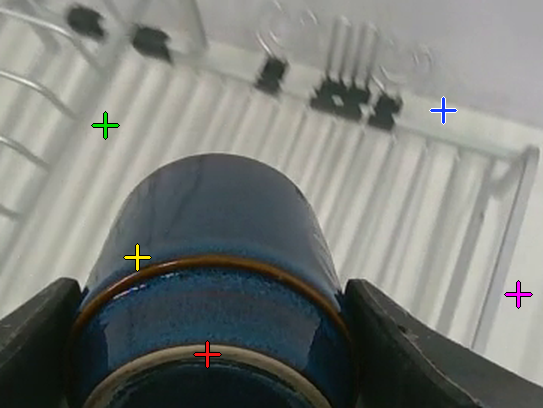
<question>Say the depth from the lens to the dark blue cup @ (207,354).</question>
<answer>Estimated at 10.1cm.</answer>
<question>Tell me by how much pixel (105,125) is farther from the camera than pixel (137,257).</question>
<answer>About 40.0cm further away.</answer>
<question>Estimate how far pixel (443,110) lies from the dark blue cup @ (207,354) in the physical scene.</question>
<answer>I get 44.3cm.</answer>
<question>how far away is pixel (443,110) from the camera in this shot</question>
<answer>Maybe 50.3cm.</answer>
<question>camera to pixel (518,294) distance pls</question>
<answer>Roughly 45.6cm from the viewpoint.</answer>
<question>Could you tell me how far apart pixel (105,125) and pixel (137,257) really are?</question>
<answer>About 42.6cm.</answer>
